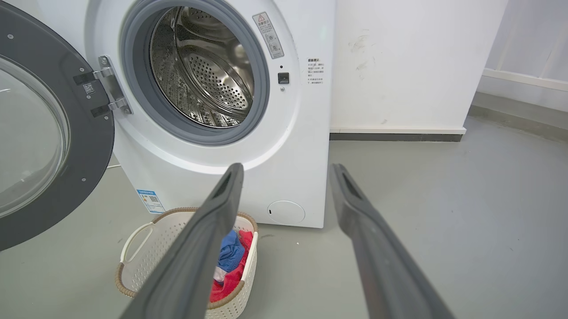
the door at (40, 133) range from camera: 40.9 cm
the spot at pixel (36, 222) range from camera: 44.1 cm
closer: the spot at pixel (511, 157) or the spot at pixel (519, 215): the spot at pixel (519, 215)
estimated depth of the spot at pixel (202, 55): 81.6 cm
dist the door at (40, 133) to the spot at pixel (55, 231): 61.0 cm
depth reading for the spot at pixel (112, 32): 45.4 cm
the spot at pixel (59, 63) distance to camera: 41.2 cm
the spot at pixel (511, 157) to the spot at pixel (202, 55) straight line: 138.3 cm
